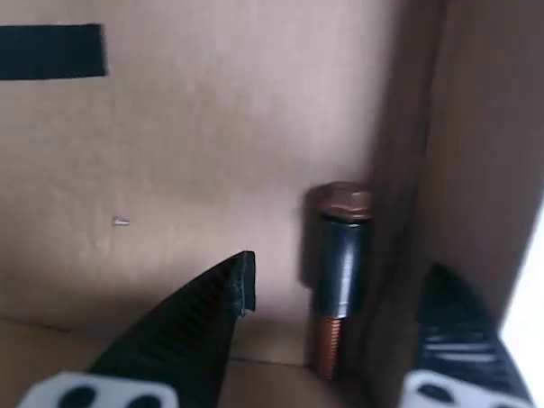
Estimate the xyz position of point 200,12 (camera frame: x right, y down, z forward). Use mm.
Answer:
(-24, -65, 138)

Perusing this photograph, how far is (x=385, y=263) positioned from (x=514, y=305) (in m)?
0.056

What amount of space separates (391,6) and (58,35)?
11.3 cm

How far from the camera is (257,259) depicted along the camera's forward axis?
154 mm

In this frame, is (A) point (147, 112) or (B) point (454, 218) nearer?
(B) point (454, 218)

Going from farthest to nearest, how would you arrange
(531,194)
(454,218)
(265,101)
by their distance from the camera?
(265,101) → (454,218) → (531,194)

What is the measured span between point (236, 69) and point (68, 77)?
5.8cm

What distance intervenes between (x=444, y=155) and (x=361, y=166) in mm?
28

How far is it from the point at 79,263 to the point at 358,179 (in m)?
0.109

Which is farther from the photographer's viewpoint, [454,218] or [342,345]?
[342,345]

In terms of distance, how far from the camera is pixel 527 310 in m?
0.099

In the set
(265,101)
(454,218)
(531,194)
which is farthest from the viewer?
(265,101)

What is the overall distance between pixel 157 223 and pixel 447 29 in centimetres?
12.2

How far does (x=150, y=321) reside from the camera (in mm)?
100

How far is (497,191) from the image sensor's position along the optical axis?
4.21 inches

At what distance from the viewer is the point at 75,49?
0.142 m

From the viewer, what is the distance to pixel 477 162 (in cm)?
11.6

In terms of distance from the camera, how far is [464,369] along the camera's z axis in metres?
0.083

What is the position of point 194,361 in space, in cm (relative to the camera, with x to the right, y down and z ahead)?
(-1.6, 3.3, 8.6)

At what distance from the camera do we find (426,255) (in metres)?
0.135

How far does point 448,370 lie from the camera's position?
0.083 meters

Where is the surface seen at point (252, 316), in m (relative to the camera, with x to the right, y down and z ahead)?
(-0.008, 0.044, 0.158)

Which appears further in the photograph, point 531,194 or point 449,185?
point 449,185
